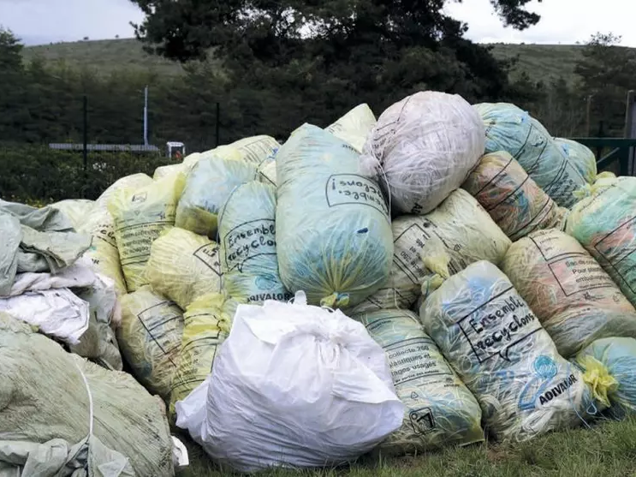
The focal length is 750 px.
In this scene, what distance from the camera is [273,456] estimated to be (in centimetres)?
268

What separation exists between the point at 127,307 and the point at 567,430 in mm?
2015

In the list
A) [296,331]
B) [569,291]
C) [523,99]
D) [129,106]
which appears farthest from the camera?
[523,99]

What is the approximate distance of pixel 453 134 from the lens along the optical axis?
3.39 meters

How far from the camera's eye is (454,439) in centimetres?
288

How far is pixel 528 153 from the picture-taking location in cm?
396

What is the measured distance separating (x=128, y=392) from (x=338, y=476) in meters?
0.79

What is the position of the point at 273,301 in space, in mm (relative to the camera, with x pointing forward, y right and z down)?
(2867, -169, 238)

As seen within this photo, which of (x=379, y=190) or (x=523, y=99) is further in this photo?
(x=523, y=99)

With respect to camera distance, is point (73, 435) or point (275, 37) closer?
point (73, 435)

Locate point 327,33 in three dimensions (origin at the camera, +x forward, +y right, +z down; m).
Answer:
(17.17, 0.21, -4.66)

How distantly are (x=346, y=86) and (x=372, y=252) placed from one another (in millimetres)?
13903

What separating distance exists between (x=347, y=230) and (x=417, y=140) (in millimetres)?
646

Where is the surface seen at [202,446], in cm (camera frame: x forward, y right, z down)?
(298, -46, 82)

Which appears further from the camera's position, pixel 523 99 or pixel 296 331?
pixel 523 99

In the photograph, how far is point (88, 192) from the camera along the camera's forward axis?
10.3 m

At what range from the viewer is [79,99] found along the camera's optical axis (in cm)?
1503

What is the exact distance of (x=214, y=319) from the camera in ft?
10.7

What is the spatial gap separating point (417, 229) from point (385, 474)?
1193mm

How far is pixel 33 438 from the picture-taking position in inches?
86.1

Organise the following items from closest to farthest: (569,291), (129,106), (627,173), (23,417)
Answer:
(23,417), (569,291), (627,173), (129,106)

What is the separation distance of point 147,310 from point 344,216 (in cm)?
112

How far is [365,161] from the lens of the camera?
132 inches
